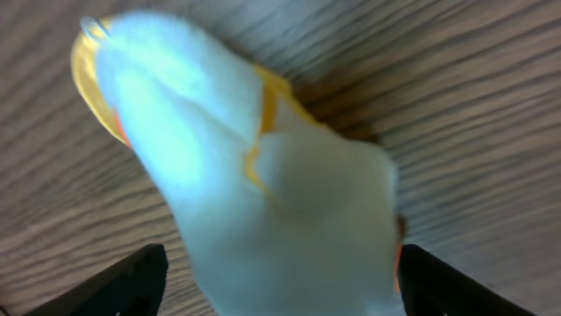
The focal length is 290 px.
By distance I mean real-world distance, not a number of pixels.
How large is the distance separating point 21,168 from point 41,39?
74mm

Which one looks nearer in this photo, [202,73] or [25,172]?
[202,73]

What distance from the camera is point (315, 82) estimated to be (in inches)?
5.12

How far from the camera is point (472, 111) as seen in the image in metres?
0.128

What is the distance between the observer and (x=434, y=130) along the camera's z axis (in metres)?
0.132

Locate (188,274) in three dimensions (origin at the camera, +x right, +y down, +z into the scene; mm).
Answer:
(-54, 71, 172)

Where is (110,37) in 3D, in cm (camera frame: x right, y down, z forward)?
(-7.1, -5.1, 12.1)

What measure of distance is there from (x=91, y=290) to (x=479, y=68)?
0.518ft

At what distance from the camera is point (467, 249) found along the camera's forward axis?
15.0cm

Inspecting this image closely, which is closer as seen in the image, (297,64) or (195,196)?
(195,196)

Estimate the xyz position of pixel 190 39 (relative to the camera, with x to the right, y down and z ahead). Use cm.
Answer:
(-3.6, -4.9, 11.8)

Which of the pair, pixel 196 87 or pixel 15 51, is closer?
pixel 196 87

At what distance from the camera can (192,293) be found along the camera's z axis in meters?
0.177

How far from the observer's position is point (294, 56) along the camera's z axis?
0.418ft

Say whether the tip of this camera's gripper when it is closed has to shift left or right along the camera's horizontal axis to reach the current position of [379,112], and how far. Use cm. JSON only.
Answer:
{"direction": "right", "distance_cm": 4.7}

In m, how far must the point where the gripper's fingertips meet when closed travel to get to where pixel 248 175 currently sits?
0.032

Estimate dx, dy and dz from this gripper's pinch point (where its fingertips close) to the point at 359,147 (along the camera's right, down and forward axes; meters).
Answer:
(0.038, -0.039, 0.036)

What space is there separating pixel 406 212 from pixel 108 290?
0.133 m

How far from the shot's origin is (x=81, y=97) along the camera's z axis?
0.142 metres

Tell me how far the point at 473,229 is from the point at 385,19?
0.114 metres

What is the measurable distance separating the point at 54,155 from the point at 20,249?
0.246 feet

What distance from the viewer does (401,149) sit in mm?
136

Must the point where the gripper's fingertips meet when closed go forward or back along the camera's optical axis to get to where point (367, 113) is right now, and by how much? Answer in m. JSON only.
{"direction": "forward", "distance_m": 0.037}

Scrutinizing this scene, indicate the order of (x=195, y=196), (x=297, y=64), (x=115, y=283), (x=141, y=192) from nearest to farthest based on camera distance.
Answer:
(x=115, y=283), (x=195, y=196), (x=297, y=64), (x=141, y=192)

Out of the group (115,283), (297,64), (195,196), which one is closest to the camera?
(115,283)

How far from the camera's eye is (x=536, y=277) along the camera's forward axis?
0.498ft

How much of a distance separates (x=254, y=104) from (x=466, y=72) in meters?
0.094
